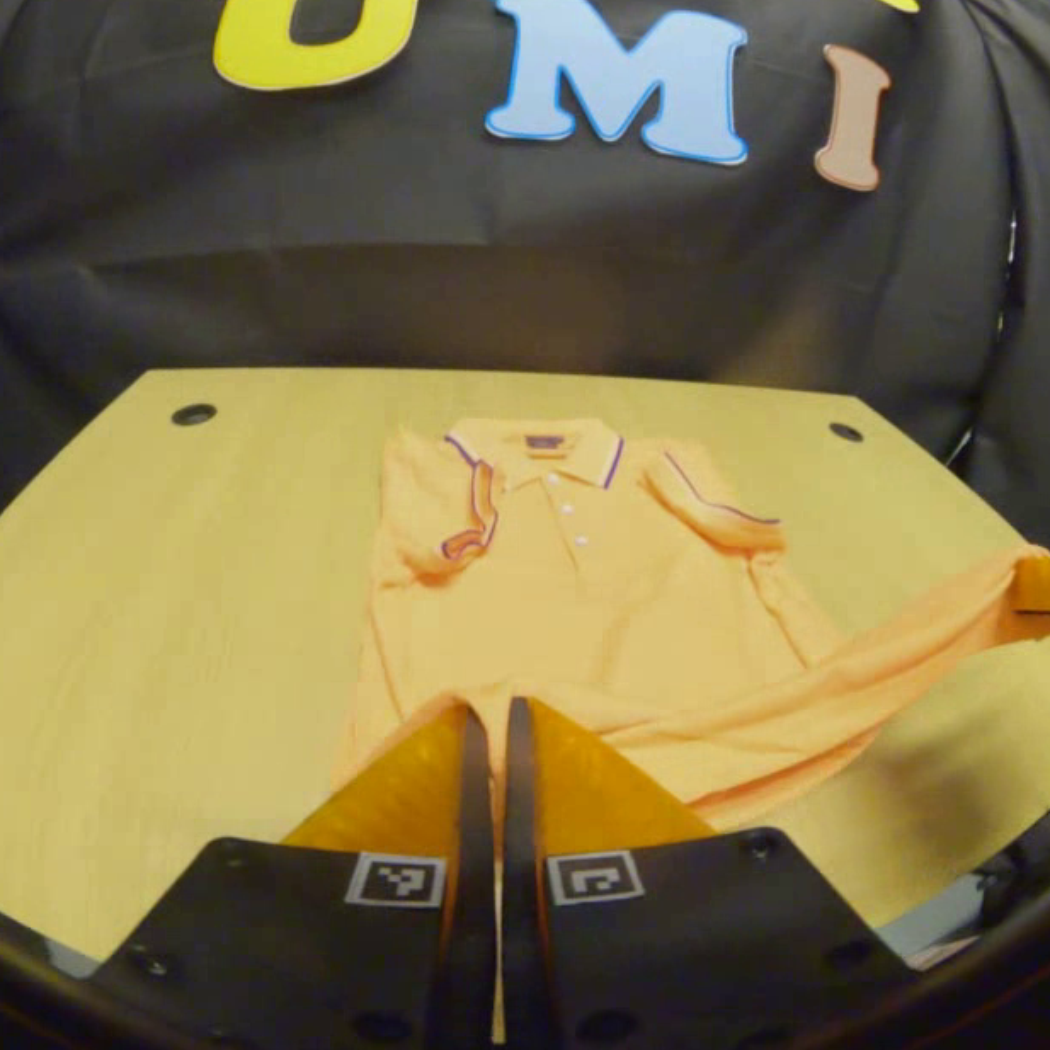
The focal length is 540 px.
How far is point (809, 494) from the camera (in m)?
0.54
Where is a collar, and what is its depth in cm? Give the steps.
Location: (535, 448)
Edge pixels: (465, 454), (622, 454)
Size in pixels = 622 - 465 = 157 px
Real size ≈ 16.6 cm
Distance from the camera = focal length · real size / size in pixels = 540 · 16.6 / 157 = 57.1 cm
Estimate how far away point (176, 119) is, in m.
0.56
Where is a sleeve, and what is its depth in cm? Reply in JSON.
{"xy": [686, 482], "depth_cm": 48.9}
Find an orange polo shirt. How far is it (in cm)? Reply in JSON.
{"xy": [587, 589], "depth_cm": 39.6}
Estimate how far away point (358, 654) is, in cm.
33.3
